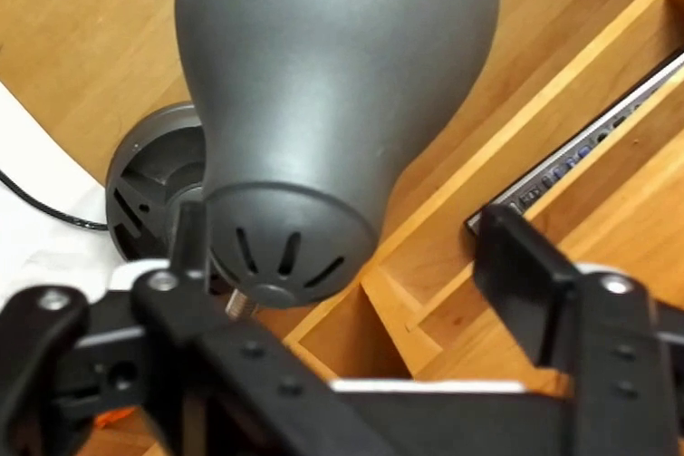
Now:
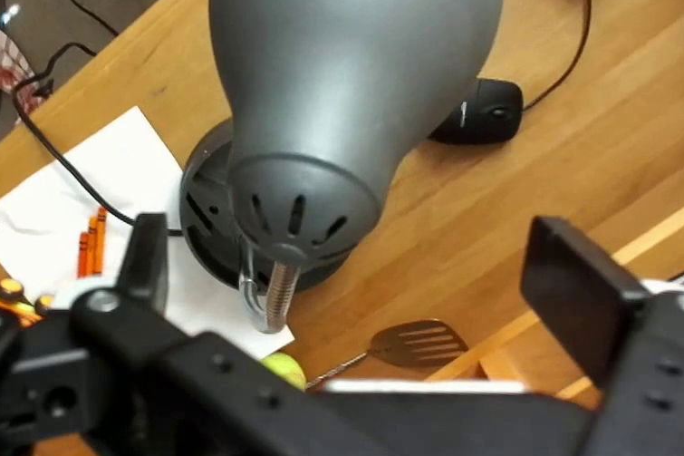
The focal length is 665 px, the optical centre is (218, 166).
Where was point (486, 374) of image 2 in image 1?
[368, 300]
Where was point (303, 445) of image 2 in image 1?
on the gripper
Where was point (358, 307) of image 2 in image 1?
hidden
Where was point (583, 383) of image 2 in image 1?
[456, 283]
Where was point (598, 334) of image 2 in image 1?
on the gripper
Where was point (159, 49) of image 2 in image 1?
out of view
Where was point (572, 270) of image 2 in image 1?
on the gripper
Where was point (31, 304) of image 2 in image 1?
out of view
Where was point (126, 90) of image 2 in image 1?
out of view
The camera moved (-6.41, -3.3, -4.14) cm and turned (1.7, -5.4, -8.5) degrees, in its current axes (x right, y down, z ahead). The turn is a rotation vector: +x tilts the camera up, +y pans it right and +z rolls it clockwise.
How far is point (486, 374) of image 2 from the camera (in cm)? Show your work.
Same point in image 1: (368, 300)
Lens distortion: small
Without the rotation = (368, 300) rotated by (-1.7, 5.4, 8.5) degrees = (413, 350)
Parallax in x = 413 − 486 = -73 px
Pixels from centre = 413 − 218 = 195 px
Depth = (focal length × move right − pixels from centre × move ahead) ÷ parallax = (665 × (-6.41) − 195 × (-4.14)) ÷ (-73) = (-4262.65 − (-807.3)) ÷ (-73) = -3455.35 ÷ (-73) = 47.3 cm
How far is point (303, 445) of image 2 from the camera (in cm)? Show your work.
Same point in image 1: it moves with the camera, so can't triangulate
Depth by eye ≈ 7.4 cm
